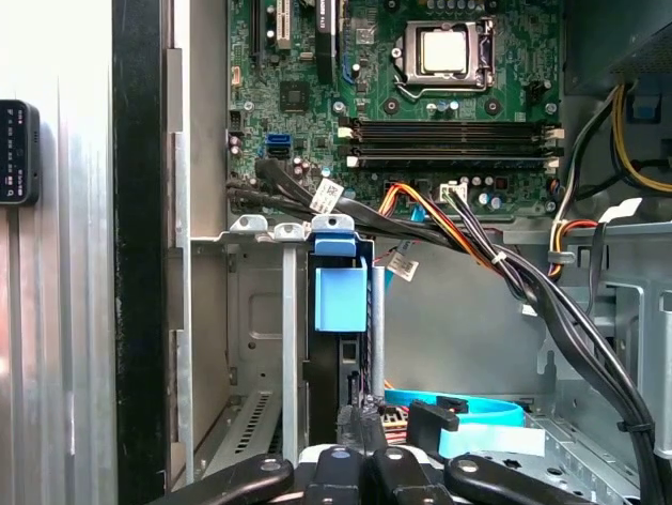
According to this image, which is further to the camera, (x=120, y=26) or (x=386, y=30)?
(x=386, y=30)

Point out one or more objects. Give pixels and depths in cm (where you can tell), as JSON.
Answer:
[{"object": "disk", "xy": [337, 372], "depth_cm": 17.7}, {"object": "blue flat cable", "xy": [496, 411]}]

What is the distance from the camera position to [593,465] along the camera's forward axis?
0.799 ft

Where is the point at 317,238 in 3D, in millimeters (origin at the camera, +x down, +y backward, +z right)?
(-6, -172, -7)

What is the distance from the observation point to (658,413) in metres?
0.173

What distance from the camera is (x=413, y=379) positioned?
33.2 cm

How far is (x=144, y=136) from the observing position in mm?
153

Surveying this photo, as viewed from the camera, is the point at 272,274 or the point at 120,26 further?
the point at 272,274

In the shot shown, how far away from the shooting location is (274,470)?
0.337 feet

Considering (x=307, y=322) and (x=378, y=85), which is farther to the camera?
(x=378, y=85)

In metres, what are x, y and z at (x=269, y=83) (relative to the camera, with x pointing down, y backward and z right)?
(-0.123, -0.309, -0.048)

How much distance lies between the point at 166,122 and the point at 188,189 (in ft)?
0.084

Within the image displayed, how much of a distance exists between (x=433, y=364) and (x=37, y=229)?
0.327 m

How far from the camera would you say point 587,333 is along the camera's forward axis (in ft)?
0.748

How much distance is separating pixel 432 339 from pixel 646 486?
0.522 ft

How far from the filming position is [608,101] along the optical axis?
303mm

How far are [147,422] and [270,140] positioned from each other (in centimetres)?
20.9

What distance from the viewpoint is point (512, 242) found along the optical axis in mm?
319
